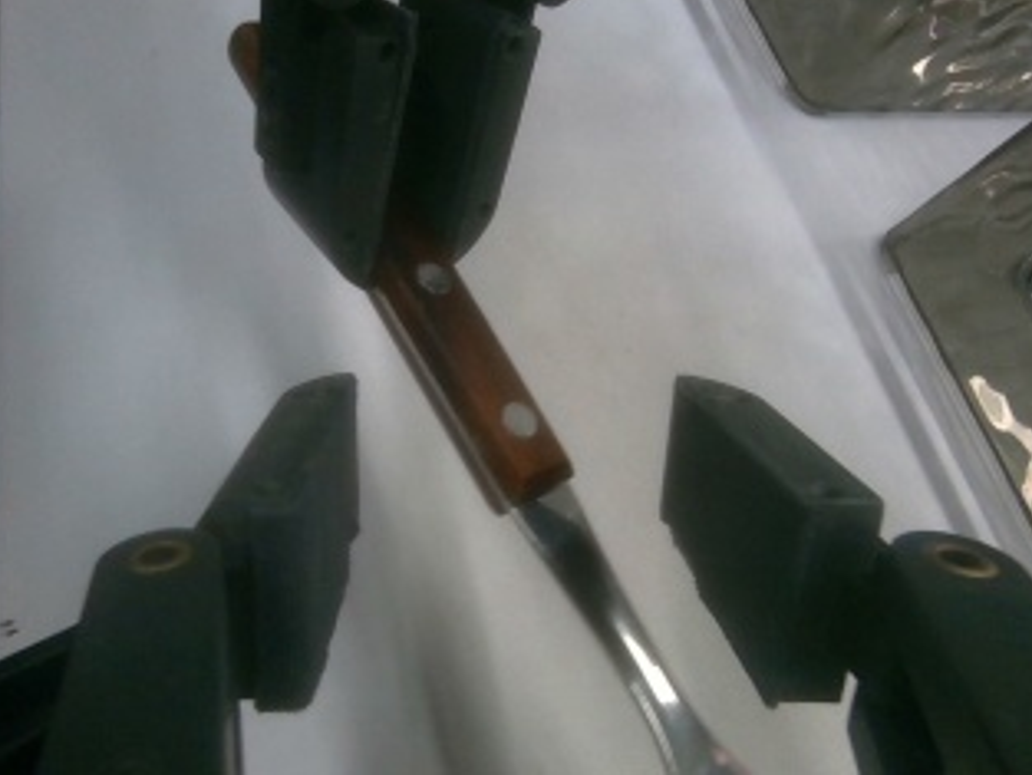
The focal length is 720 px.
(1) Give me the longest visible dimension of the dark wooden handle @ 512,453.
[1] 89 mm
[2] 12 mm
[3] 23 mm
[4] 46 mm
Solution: 4
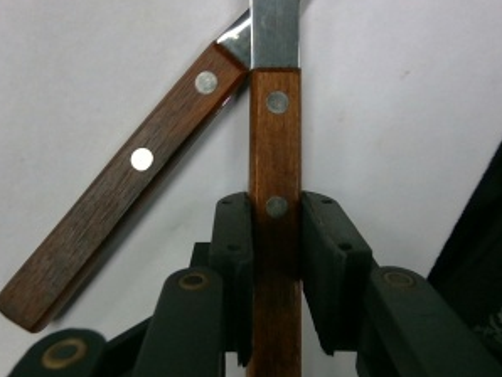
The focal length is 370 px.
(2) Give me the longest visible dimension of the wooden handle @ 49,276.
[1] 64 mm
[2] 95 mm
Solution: 2
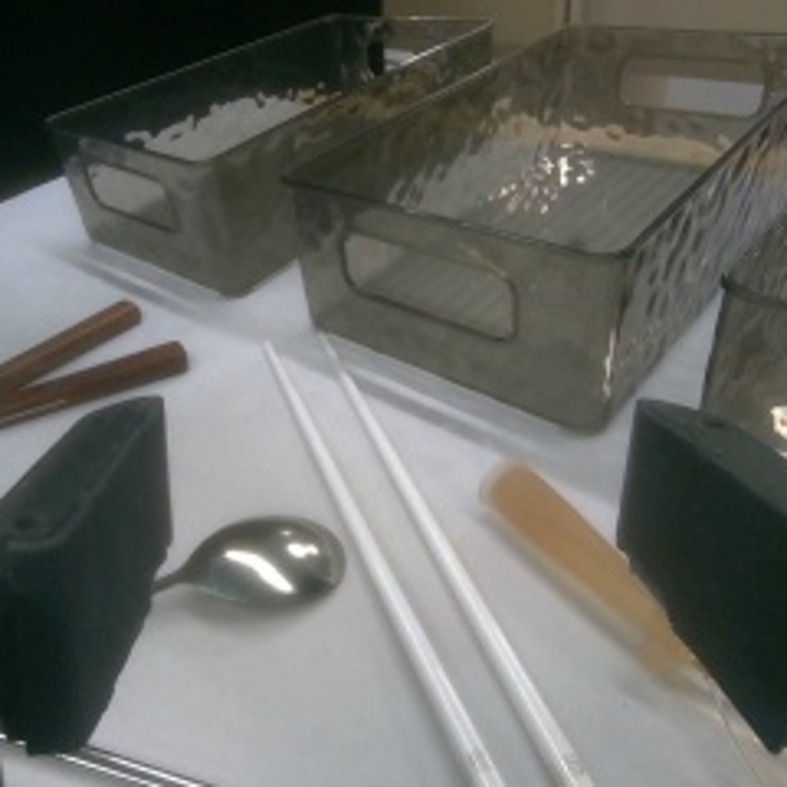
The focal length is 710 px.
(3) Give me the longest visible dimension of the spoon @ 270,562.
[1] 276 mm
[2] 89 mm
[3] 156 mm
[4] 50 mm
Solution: 4
